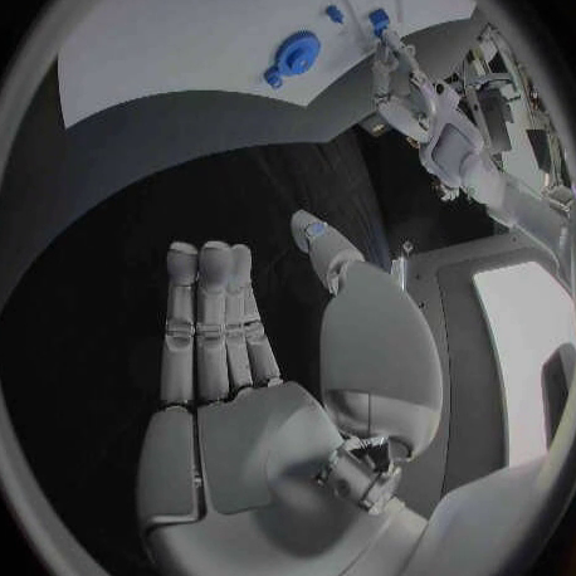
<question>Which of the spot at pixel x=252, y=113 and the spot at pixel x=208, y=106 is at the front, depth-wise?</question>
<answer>the spot at pixel x=208, y=106</answer>
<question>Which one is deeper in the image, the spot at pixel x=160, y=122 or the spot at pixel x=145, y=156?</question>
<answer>the spot at pixel x=145, y=156</answer>
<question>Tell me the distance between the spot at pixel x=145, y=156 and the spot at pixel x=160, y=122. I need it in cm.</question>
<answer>approximately 5.5 cm</answer>
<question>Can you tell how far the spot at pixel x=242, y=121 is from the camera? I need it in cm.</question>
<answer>approximately 24.6 cm</answer>
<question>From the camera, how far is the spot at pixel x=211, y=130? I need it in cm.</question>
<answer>approximately 21.9 cm</answer>
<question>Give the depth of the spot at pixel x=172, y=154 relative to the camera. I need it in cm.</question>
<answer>approximately 20.3 cm</answer>
